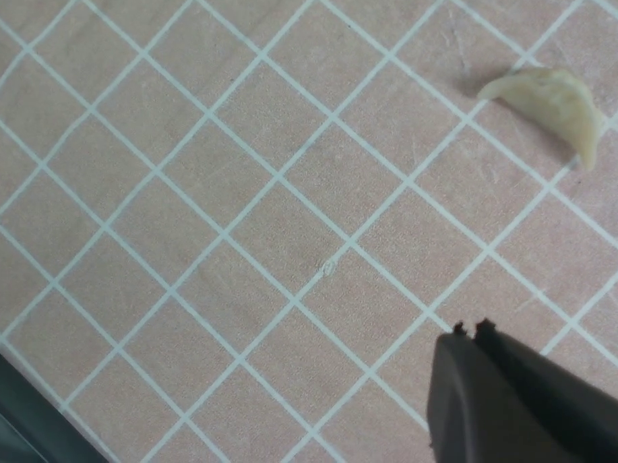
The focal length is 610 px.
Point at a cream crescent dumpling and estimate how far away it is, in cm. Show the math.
Location: (547, 105)
Opposite edges: (506, 74), (601, 136)
Apparent size = sqrt((601 - 506)^2 + (136 - 74)^2) = 113 px
Physical size ≈ 5.0 cm
Depth = focal length * physical size / apparent size = 610 * 5.0 / 113 = 27.0 cm
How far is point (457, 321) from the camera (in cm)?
28.8
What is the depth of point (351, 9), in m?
0.306
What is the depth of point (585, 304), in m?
0.280
